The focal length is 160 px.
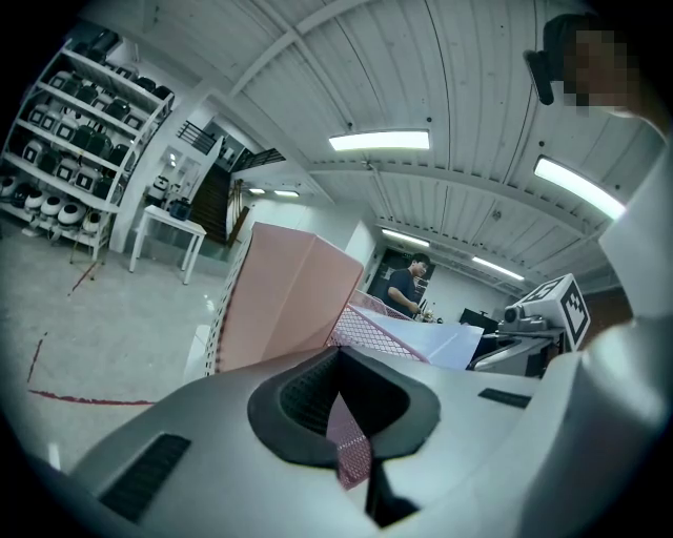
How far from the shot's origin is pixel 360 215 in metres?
3.615

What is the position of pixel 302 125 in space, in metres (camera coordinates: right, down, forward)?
(-0.555, -2.278, 1.978)

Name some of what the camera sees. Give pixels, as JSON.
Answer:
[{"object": "pink mesh", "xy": [368, 328]}]

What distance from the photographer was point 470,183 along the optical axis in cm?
146.7

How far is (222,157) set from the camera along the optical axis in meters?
6.122

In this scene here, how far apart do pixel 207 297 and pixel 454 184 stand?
3.564 meters

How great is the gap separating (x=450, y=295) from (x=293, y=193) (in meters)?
5.308

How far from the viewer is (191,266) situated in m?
1.617

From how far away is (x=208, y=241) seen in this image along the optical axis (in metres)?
3.727

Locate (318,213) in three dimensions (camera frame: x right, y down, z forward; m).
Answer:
(-0.522, -1.498, 4.155)

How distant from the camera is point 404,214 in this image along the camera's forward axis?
132.30 inches

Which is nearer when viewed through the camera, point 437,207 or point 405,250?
point 437,207

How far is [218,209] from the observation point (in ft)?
13.729

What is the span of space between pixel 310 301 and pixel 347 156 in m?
2.965

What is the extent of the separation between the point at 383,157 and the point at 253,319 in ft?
8.766

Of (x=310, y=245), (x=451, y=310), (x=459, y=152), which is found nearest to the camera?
(x=310, y=245)

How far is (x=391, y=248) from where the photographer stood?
15.178 ft

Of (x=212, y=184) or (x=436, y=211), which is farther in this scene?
(x=212, y=184)
